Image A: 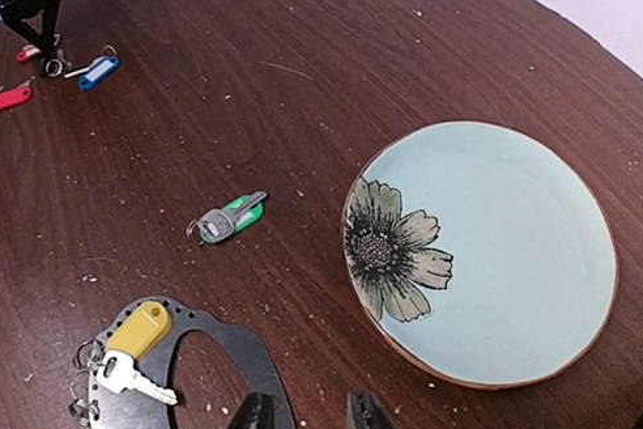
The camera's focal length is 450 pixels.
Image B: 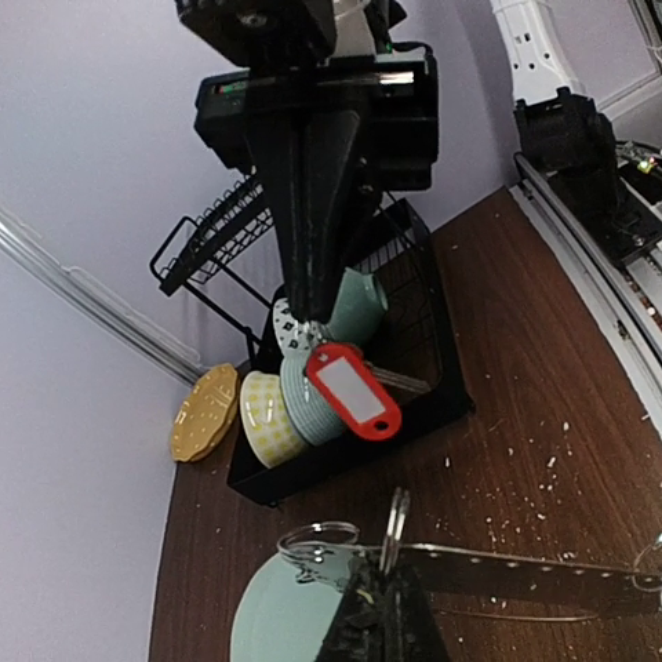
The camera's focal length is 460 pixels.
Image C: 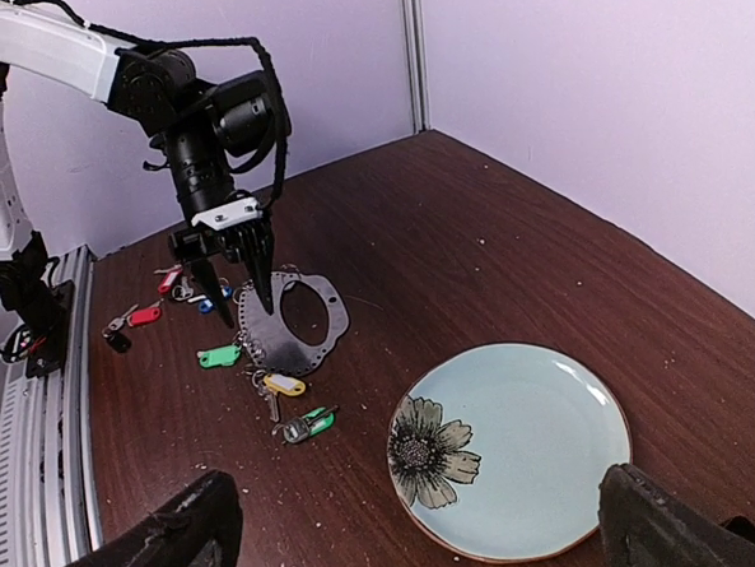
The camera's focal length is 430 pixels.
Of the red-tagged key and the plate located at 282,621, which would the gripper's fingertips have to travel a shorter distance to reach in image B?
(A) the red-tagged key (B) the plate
A
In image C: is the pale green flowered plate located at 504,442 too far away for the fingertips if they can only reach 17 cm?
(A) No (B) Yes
B
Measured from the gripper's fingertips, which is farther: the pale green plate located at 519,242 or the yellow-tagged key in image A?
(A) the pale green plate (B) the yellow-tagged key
A
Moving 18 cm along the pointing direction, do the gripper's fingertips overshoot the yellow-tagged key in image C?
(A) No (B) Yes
A
